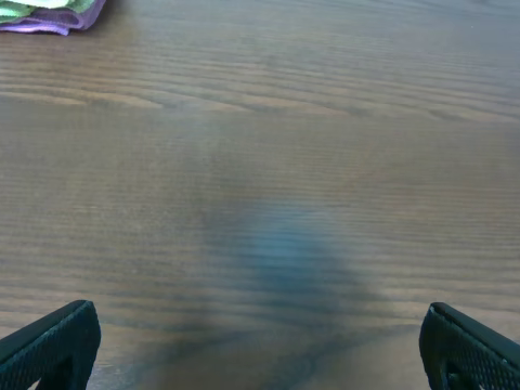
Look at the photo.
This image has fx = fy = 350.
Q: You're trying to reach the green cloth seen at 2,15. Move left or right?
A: Left
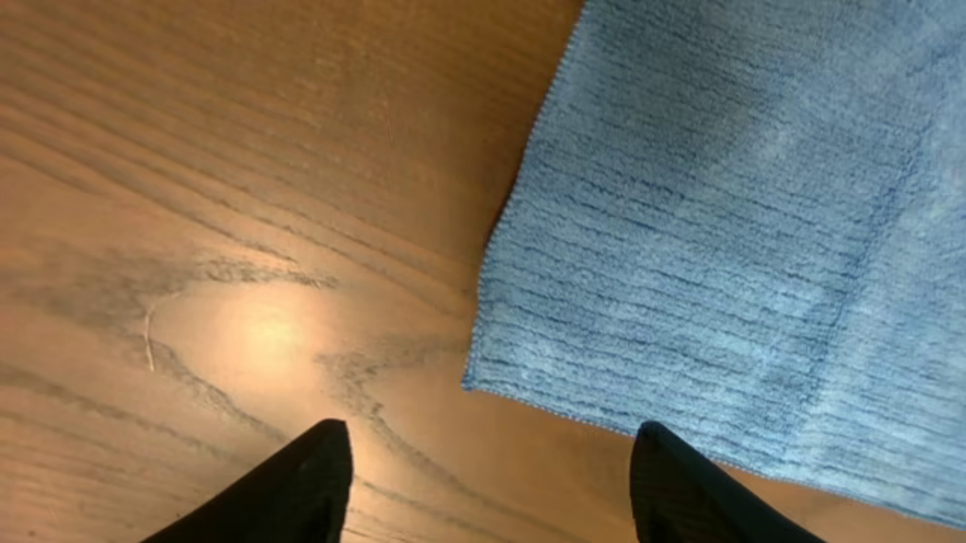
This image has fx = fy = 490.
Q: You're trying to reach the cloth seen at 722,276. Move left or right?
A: Right
